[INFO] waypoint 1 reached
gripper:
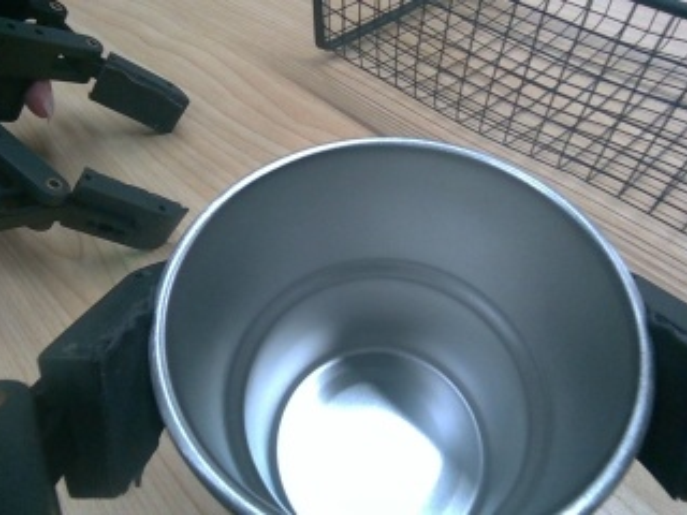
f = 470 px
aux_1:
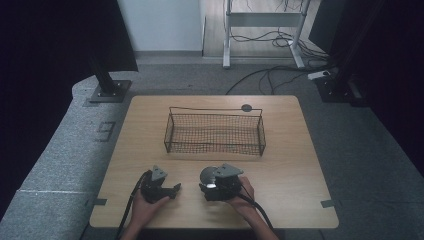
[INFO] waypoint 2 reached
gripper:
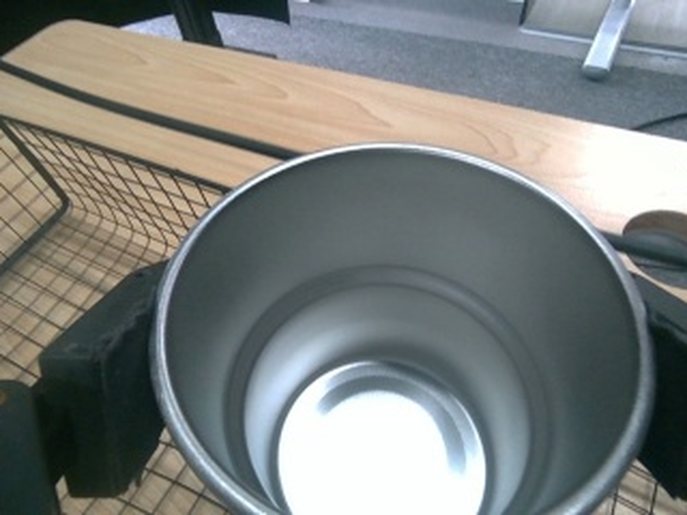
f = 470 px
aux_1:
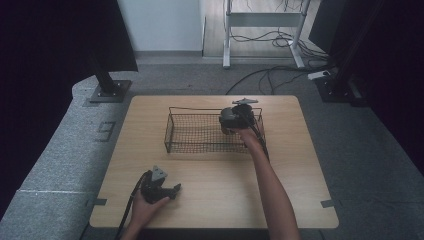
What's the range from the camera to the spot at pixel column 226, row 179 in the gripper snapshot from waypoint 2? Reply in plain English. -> About 29.4 cm.
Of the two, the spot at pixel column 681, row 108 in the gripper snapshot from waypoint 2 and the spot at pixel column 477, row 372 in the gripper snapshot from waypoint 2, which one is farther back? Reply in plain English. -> It's the spot at pixel column 681, row 108 in the gripper snapshot from waypoint 2.
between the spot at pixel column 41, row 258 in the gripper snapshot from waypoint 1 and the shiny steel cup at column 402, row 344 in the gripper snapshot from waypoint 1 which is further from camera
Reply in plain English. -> The more distant is the spot at pixel column 41, row 258 in the gripper snapshot from waypoint 1.
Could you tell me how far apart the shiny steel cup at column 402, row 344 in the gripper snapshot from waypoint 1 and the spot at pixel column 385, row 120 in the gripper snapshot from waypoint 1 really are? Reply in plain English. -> They're about 15.0 cm apart.
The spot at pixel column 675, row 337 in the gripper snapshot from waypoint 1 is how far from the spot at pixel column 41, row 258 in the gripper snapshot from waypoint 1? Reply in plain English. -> Around 21.3 cm.
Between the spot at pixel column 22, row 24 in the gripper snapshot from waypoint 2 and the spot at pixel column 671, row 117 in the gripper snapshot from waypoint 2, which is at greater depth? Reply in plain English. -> That's the spot at pixel column 671, row 117 in the gripper snapshot from waypoint 2.
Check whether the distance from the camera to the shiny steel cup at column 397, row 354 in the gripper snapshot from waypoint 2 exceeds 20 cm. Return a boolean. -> false
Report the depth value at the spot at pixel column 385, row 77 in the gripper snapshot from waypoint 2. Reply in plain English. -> About 148.4 cm.
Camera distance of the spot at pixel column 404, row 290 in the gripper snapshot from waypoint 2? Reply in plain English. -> Its depth is about 11.1 cm.
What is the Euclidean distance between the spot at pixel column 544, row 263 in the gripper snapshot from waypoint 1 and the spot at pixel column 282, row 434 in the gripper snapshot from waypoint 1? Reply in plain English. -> It's about 6.9 cm.
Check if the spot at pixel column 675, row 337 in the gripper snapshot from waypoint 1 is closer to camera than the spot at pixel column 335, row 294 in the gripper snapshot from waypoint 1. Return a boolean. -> true
